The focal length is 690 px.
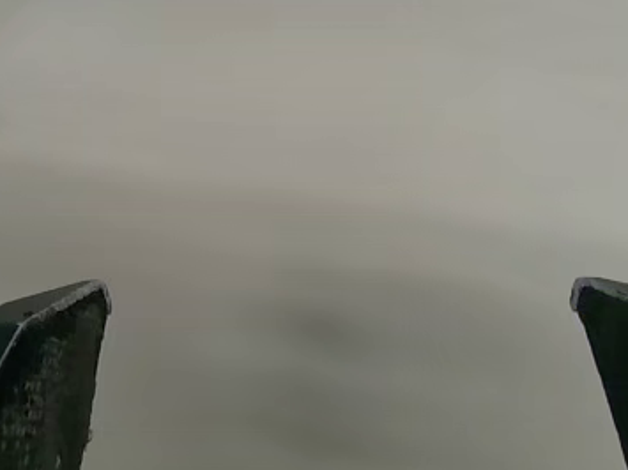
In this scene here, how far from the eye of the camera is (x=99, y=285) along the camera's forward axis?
9.7 centimetres

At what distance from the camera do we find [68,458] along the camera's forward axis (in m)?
0.079

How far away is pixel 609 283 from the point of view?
97 mm

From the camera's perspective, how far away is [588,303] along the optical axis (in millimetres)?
100

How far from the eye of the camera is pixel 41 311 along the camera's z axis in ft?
0.241
